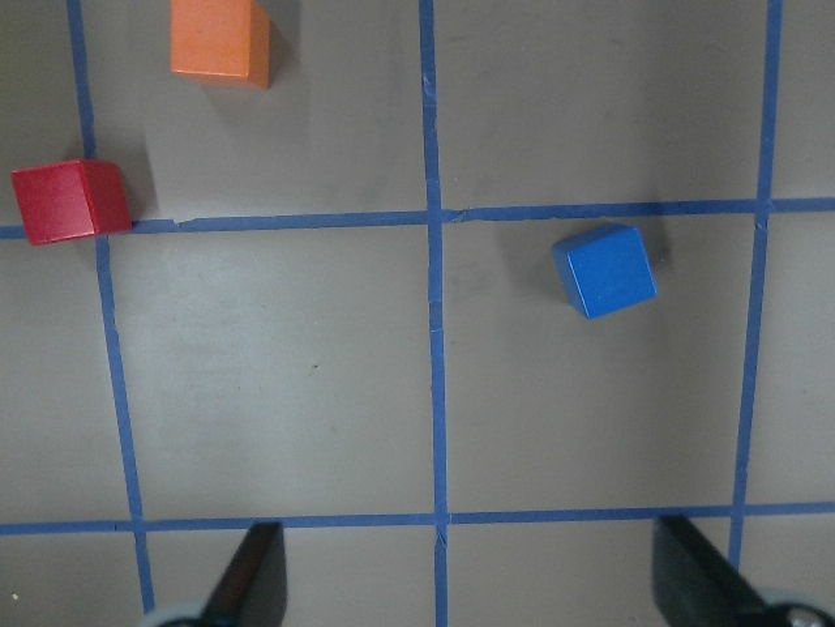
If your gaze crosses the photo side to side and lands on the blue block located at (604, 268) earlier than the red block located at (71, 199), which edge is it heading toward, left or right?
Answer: left
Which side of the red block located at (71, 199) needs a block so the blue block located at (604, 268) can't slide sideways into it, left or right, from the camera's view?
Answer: right
